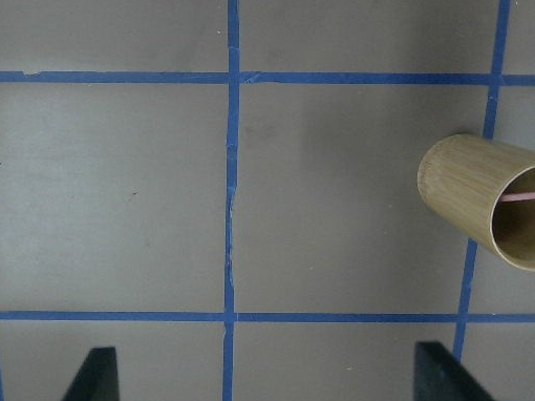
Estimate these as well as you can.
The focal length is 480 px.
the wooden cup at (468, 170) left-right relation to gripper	Right.
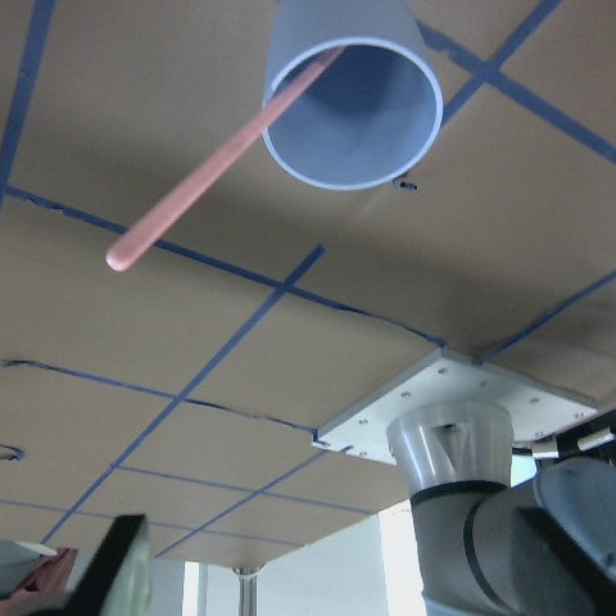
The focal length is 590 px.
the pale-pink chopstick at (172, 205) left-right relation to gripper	Left.
